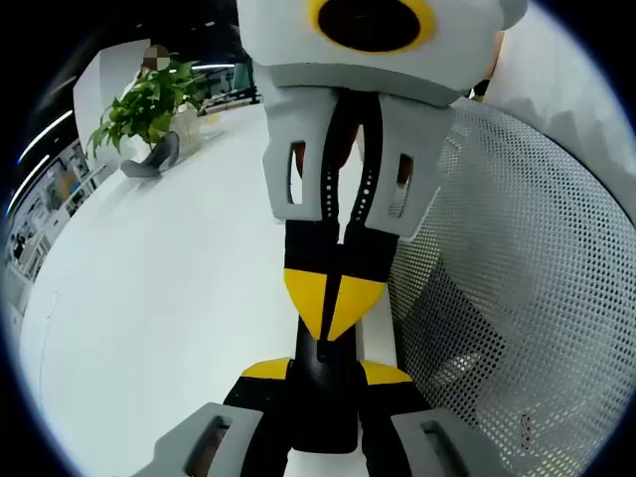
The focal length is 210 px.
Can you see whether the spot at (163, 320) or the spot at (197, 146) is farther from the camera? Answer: The spot at (197, 146), by depth.
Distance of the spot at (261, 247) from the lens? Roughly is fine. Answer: The depth is 8 inches.
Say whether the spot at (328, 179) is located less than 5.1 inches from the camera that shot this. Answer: Yes
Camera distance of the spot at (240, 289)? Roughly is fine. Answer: Somewhere near 6 inches.
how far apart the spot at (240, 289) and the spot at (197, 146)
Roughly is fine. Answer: Around 21 inches.
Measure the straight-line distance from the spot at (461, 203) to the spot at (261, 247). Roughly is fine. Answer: 8 inches or so.
